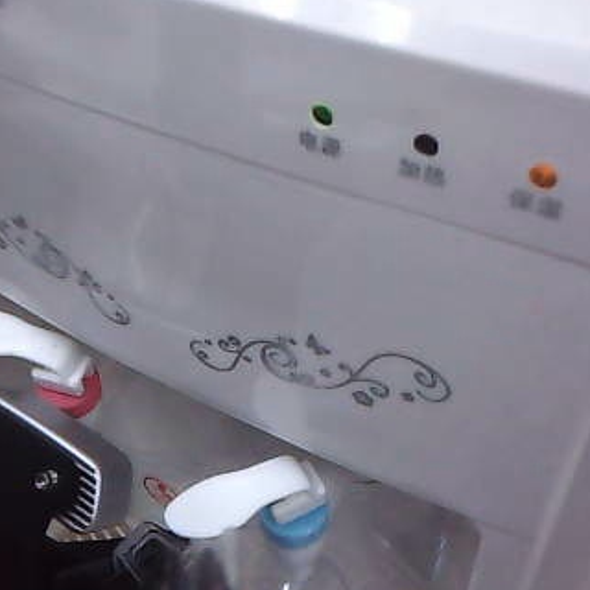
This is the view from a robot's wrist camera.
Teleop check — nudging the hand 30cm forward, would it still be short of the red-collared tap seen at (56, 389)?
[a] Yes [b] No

b

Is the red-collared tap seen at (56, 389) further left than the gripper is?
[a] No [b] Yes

b

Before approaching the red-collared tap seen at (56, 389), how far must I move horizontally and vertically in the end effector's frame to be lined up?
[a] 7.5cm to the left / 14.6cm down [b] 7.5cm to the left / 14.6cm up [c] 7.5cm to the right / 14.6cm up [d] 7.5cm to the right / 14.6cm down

a

